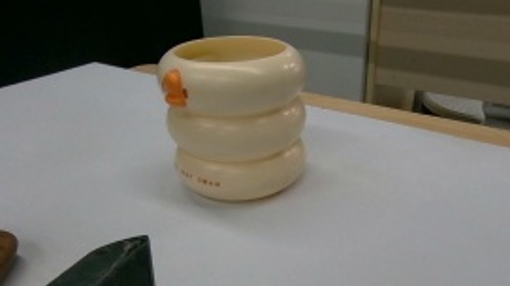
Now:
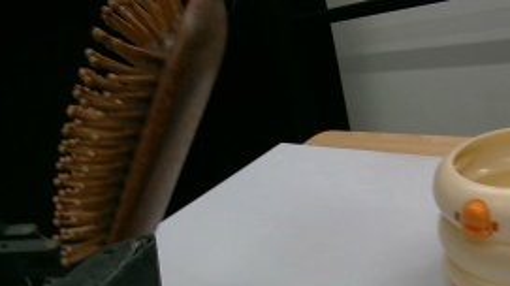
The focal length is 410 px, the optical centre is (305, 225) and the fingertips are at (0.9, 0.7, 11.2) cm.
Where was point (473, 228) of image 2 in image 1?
[171, 96]
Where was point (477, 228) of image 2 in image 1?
[173, 95]
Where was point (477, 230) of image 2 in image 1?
[173, 97]
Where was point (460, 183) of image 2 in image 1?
[171, 59]
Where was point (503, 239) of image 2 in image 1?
[197, 110]
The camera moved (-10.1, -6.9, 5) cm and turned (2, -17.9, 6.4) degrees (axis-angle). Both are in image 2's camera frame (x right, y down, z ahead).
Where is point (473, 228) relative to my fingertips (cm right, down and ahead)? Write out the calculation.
In image 1: (171, 96)
Lens distortion: small
With the camera's turn undone = (171, 96) rotated by (-2, 17.9, -6.4) degrees = (292, 126)
Parallax in x = 292 - 473 = -181 px
Pixels from centre = 292 - 305 = -13 px
Depth = (focal length × move right - pixels from centre × move ahead) / parallax = (410 × (-10.1) - (-13) × 5) / (-181) = (-4141 - (-65)) / (-181) = -4076 / (-181) = 22.5 cm
Right of the camera = (x - centre x) × depth / focal length = (473 - 305) × 22.5 / 410 = 9.2 cm
Down from the camera = (y - centre y) × depth / focal length = (228 - 225) × 22.5 / 410 = 0.2 cm
From the fingertips = (right, down, depth) - fingertips = (9.2, 0.2, 22.5) - (0.9, 0.7, 11.2) = (8.3, -0.5, 11.3) cm
Would the fingertips close on that exact spot? no
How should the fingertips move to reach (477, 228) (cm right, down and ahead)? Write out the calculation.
In image 1: (173, 95)
Lens distortion: small
With the camera's turn undone = (173, 95) rotated by (-2, 17.9, -6.4) degrees = (294, 125)
Parallax in x = 294 - 477 = -183 px
Pixels from centre = 294 - 305 = -11 px
Depth = (focal length × move right - pixels from centre × move ahead) / parallax = (410 × (-10.1) - (-11) × 5) / (-183) = (-4141 - (-55)) / (-183) = -4086 / (-183) = 22.3 cm
Right of the camera = (x - centre x) × depth / focal length = (477 - 305) × 22.3 / 410 = 9.4 cm
Down from the camera = (y - centre y) × depth / focal length = (228 - 225) × 22.3 / 410 = 0.2 cm
From the fingertips = (right, down, depth) - fingertips = (9.4, 0.2, 22.3) - (0.9, 0.7, 11.2) = (8.5, -0.5, 11.1) cm
Would the fingertips close on that exact spot? no
